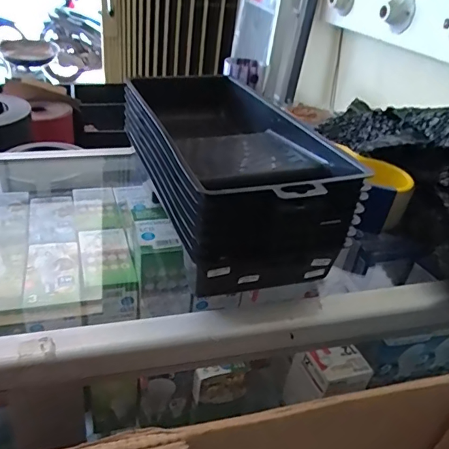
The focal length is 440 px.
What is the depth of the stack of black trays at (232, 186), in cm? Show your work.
Edge pixels: (146, 172), (370, 172)
Actual size ≈ 25.4 cm
Apparent size = 370 - 146 = 224 px
Distance = focal length · actual size / apparent size = 440 · 25.4 / 224 = 49.9 cm
